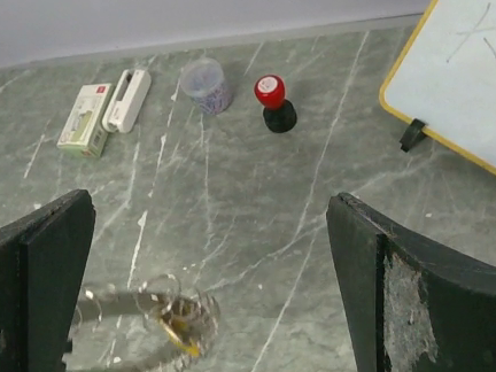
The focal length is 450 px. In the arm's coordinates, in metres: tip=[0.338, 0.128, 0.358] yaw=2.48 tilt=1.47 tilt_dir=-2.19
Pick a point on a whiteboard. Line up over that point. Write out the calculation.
Whiteboard: at (488, 69)
Going straight down, the gripper lands at: (345, 355)
Gap right in the picture ~ 0.184 m
Gap up in the picture ~ 0.246 m
Picture right, in the arm's axes = (cos(yaw), sin(yaw)) = (cos(2.48), sin(2.48)) = (-0.789, 0.614)
Picture up, in the arm's axes = (-sin(yaw), cos(yaw)) = (-0.614, -0.789)
Move = gap right * picture right + gap up * picture up = 0.184 * (-0.789, 0.614) + 0.246 * (-0.614, -0.789) = (-0.296, -0.081) m
New position = tip + move = (0.338, 0.128) + (-0.296, -0.081) = (0.042, 0.047) m
Distance to move = sqrt((-0.296)**2 + (-0.081)**2) = 0.307 m
Lined up already (within 0.02 m)? 0.307 >= 0.02, so no
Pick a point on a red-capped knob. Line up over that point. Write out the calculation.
Red-capped knob: at (269, 88)
Going straight down, the gripper lands at: (345, 355)
Gap right in the picture ~ -0.042 m
Gap up in the picture ~ 0.277 m
Picture right, in the arm's axes = (cos(yaw), sin(yaw)) = (cos(2.48), sin(2.48)) = (-0.789, 0.614)
Picture up, in the arm's axes = (-sin(yaw), cos(yaw)) = (-0.614, -0.789)
Move = gap right * picture right + gap up * picture up = -0.042 * (-0.789, 0.614) + 0.277 * (-0.614, -0.789) = (-0.137, -0.244) m
New position = tip + move = (0.338, 0.128) + (-0.137, -0.244) = (0.201, -0.116) m
Distance to move = sqrt((-0.137)**2 + (-0.244)**2) = 0.280 m
Lined up already (within 0.02 m)? 0.280 >= 0.02, so no
